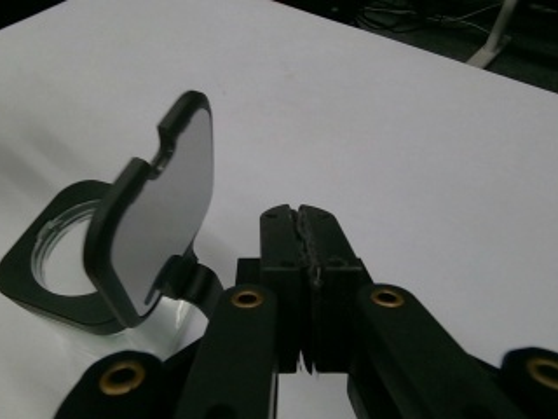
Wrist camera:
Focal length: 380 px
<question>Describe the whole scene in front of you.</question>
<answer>A clear container with a black rim and an open, hinged black-edged lid stands on a white tabletop to the left. My black gripper, with brass-coloured rings at its joints, reaches in from the bottom with its jaws closed. Beyond the table, some cables and a pale leg-like support can be seen on the dark floor.</answer>
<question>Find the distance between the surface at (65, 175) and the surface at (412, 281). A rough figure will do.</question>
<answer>290 mm</answer>
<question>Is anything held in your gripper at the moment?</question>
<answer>No, the gripper's jaws are closed with nothing visible between them.</answer>
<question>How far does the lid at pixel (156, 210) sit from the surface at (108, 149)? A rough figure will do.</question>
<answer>248 mm</answer>
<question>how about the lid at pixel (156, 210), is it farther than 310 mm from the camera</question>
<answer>No</answer>
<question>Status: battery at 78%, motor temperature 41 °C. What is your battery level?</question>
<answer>78%</answer>
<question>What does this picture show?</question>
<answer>It shows a closed black gripper over a white table, next to a clear container whose black-edged lid is flipped open.</answer>
